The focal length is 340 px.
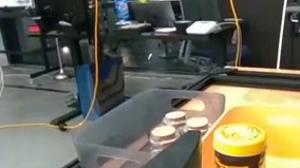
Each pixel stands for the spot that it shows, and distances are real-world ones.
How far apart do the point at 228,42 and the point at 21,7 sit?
2441mm

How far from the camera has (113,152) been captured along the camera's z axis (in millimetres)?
381

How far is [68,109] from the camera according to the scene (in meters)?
3.301

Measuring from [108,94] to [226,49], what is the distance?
1153mm

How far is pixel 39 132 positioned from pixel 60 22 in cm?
90.9

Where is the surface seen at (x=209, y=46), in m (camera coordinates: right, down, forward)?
(0.482, -0.295, 2.702)

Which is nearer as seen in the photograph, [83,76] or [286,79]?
[286,79]

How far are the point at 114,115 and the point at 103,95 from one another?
2.640 meters

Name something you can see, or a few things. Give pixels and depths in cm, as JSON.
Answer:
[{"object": "jar", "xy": [239, 159], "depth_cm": 28.9}]

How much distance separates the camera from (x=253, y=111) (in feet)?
1.487

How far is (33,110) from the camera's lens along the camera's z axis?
11.098 feet

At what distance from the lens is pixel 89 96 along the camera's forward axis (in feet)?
10.060

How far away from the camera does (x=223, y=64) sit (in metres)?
2.571

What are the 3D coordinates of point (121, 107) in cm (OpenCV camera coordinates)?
(-3.8, 3.3, 50.3)

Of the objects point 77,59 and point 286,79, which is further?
point 77,59

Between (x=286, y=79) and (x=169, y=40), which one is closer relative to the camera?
(x=286, y=79)

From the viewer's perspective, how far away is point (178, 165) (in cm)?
8.0

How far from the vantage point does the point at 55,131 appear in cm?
289.0
